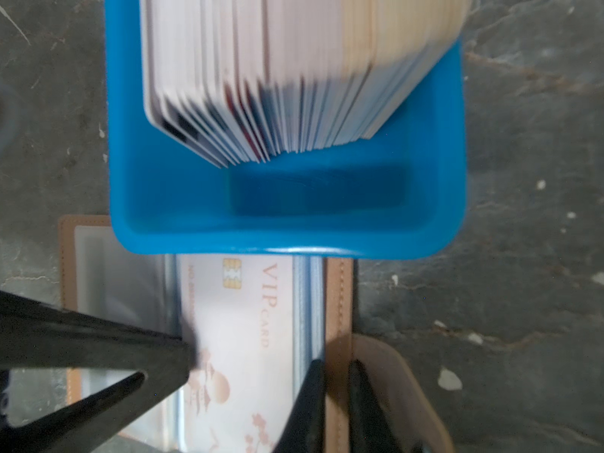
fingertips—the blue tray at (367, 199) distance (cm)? 6.1 cm
